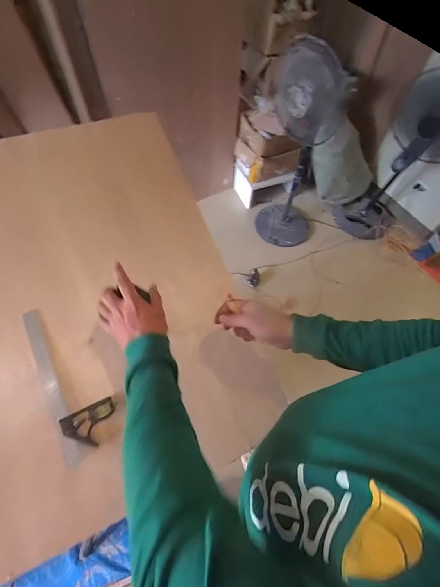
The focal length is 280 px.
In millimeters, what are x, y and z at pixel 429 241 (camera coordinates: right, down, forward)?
(1358, -336, 1843)

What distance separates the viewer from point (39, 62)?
1270mm

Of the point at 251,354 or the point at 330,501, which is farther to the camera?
the point at 251,354

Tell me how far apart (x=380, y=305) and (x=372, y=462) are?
72.36 inches

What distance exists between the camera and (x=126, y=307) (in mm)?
467

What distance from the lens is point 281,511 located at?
29.5cm

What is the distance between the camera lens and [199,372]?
0.582 m

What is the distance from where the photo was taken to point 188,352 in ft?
1.924

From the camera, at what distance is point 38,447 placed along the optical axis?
492 millimetres

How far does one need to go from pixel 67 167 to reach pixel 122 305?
404 mm

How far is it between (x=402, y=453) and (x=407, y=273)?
6.311 feet

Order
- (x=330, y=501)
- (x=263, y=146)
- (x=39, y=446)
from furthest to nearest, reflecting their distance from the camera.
(x=263, y=146)
(x=39, y=446)
(x=330, y=501)

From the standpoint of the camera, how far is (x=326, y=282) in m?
1.831

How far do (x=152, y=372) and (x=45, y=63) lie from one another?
5.308 feet

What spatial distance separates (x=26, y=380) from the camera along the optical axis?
52.3cm

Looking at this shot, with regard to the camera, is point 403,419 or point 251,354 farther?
point 251,354

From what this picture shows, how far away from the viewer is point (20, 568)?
0.427 meters

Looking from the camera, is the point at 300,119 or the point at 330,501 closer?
the point at 330,501

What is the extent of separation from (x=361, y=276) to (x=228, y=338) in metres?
1.543

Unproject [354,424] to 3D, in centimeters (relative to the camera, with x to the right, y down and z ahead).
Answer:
(13.8, 13.4, 29.0)

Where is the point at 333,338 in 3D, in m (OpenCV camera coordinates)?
(0.176, 0.069, 0.438)

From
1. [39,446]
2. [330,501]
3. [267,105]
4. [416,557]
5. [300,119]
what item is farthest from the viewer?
[267,105]

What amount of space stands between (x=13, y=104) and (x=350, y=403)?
185.8 cm
